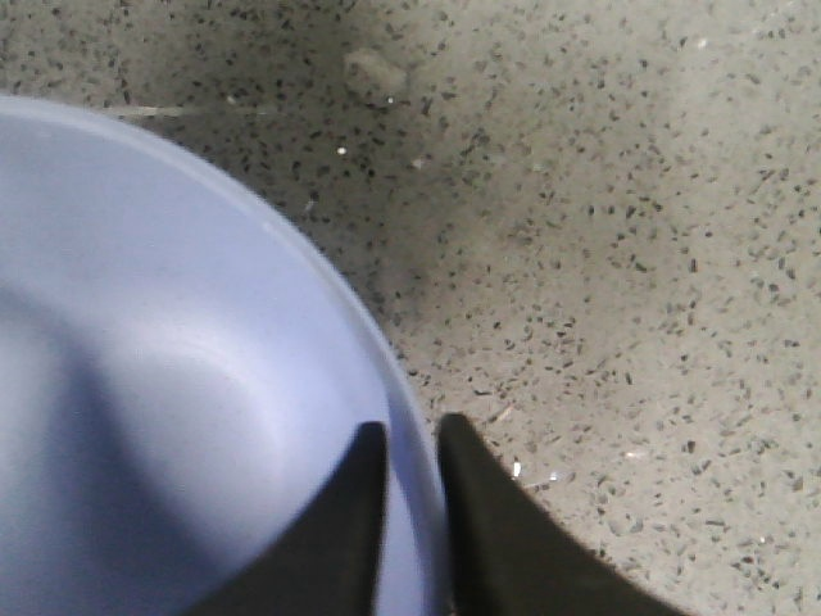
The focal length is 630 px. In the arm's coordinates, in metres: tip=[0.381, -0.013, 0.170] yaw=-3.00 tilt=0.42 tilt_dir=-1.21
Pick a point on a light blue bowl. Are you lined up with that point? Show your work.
Light blue bowl: pixel (195, 366)
Spot straight below the gripper: (419, 465)
Gap right in the image ~ -0.058 m
Gap up in the image ~ 0.017 m
Image right, in the arm's axes = (cos(yaw), sin(yaw)) = (cos(-3.00), sin(-3.00)) = (-0.990, -0.141)
Image up, in the arm's axes = (-sin(yaw), cos(yaw)) = (0.141, -0.990)
Move = gap right * image right + gap up * image up = -0.058 * (-0.990, -0.141) + 0.017 * (0.141, -0.990) = (0.060, -0.009) m
New position = tip + move = (0.381, -0.013) + (0.060, -0.009) = (0.441, -0.022) m
Length of the move = sqrt(0.060**2 + (-0.009)**2) = 0.061 m
Lined up (within 0.02 m)? 0.061 >= 0.02, so no
